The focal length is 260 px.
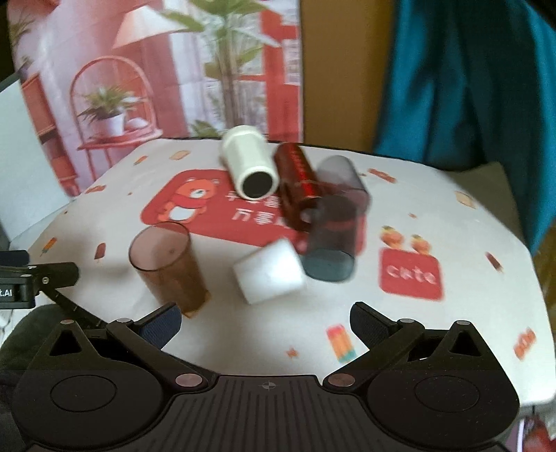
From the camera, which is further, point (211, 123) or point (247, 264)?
point (211, 123)

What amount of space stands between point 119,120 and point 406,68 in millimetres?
935

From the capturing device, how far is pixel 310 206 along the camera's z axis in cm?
34.3

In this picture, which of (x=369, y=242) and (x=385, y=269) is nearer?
(x=385, y=269)

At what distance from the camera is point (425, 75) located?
0.346 meters

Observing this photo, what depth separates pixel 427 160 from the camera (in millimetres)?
499

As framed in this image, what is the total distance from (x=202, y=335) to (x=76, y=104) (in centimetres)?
104.9

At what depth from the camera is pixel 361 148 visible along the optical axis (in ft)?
1.982

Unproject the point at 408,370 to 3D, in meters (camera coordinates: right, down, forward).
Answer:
(0.037, 0.034, 0.055)

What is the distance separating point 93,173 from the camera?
97.8cm

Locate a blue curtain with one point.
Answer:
(468, 87)

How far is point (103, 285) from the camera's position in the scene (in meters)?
0.325

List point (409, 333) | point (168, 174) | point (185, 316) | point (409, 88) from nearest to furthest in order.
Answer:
point (409, 333), point (185, 316), point (409, 88), point (168, 174)

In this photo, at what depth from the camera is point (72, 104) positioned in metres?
0.717

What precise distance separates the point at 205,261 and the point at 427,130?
0.515 m

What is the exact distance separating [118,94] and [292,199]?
2.675 ft

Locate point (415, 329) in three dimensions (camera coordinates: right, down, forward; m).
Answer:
(0.054, 0.031, 0.079)

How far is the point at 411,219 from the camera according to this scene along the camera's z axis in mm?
378

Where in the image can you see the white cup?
[269,271]
